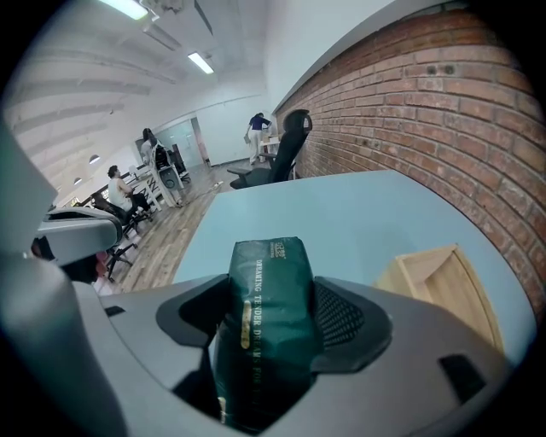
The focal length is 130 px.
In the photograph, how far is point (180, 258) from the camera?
47.92 inches

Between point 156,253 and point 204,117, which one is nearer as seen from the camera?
point 156,253

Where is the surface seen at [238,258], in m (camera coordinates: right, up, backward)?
(-0.026, -0.034, -0.098)

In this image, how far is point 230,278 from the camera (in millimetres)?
90

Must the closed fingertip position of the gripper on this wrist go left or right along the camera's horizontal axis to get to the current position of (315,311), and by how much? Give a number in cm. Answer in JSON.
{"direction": "right", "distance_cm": 3.8}

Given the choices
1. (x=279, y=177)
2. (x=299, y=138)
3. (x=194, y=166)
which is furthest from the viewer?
(x=194, y=166)

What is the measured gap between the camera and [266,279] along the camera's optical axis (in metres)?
0.09

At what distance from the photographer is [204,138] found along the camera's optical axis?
389.0cm

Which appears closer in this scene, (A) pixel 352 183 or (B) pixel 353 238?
(B) pixel 353 238

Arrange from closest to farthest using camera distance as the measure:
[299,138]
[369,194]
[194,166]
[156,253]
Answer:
[369,194], [299,138], [156,253], [194,166]

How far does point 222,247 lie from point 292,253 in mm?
201

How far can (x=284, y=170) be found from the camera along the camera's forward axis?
42.33 inches

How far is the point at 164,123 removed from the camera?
3.28 meters

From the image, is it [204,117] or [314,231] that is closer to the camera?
[314,231]

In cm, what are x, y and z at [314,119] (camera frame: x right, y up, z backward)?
(46.6, 104.0, -116.9)

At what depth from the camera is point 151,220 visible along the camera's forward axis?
2017mm

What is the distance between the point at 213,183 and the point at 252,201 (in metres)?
3.00

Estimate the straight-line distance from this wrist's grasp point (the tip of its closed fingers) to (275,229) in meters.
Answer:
0.17

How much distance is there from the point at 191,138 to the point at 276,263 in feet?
20.07

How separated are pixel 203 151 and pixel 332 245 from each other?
6032 mm

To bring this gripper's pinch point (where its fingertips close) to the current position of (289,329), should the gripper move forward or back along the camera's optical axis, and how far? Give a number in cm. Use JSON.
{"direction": "back", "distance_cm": 4.0}

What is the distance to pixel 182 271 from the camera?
215mm

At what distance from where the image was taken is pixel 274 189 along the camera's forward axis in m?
0.43

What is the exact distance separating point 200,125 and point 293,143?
453.6 cm

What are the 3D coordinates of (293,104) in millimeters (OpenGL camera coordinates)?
(349, 1775, -1682)

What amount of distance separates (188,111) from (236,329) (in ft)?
17.98

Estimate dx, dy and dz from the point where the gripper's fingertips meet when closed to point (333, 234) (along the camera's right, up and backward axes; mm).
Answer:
(132, 15, -134)
